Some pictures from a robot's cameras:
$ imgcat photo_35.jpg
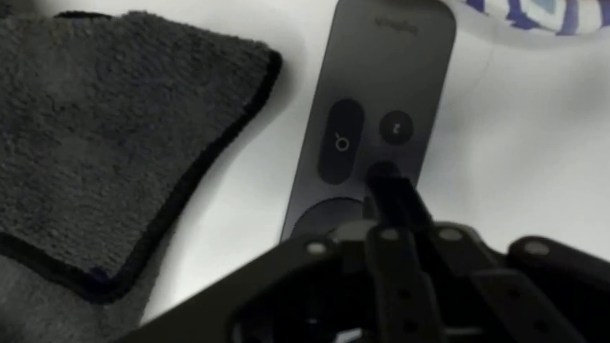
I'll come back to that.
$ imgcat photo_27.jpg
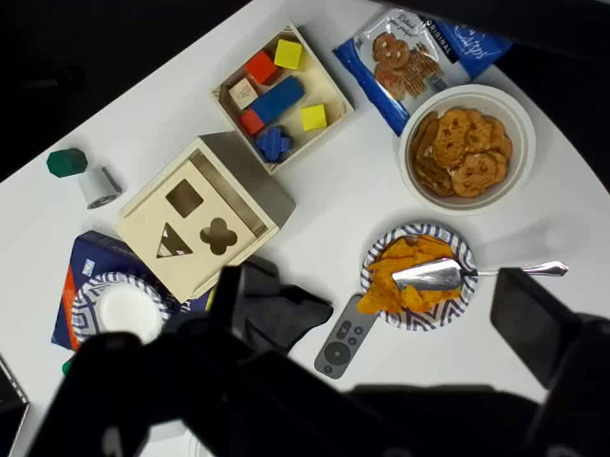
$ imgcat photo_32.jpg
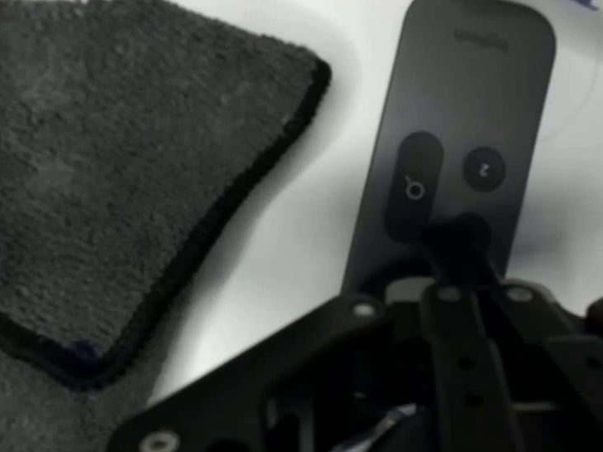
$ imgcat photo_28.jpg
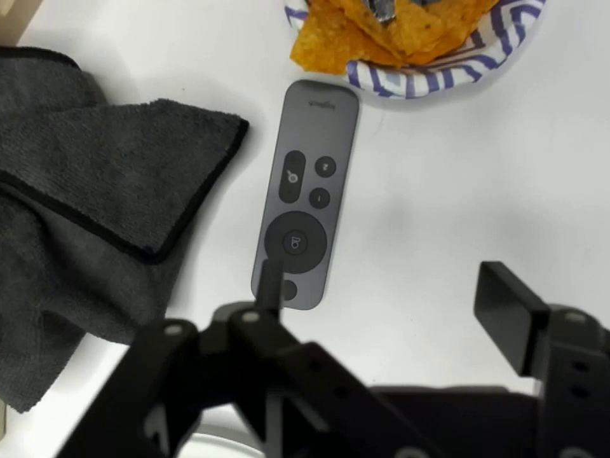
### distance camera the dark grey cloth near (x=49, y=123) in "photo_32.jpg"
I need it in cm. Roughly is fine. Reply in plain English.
Along the camera's viewing axis, the dark grey cloth near (x=49, y=123) in "photo_32.jpg" is 14 cm out.

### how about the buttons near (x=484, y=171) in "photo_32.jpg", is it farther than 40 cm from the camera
no

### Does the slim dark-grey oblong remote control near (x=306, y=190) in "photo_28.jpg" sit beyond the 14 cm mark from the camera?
yes

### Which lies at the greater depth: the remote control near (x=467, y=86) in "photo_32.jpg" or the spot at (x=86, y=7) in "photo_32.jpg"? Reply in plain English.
Looking at the remote control near (x=467, y=86) in "photo_32.jpg" and the spot at (x=86, y=7) in "photo_32.jpg", the one further back is the remote control near (x=467, y=86) in "photo_32.jpg".

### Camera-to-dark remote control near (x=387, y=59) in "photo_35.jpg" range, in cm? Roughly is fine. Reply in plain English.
The dark remote control near (x=387, y=59) in "photo_35.jpg" appears at a camera distance of 20 cm.

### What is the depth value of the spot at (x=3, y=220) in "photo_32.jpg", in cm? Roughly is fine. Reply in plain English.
The camera depth at the spot at (x=3, y=220) in "photo_32.jpg" is 14 cm.

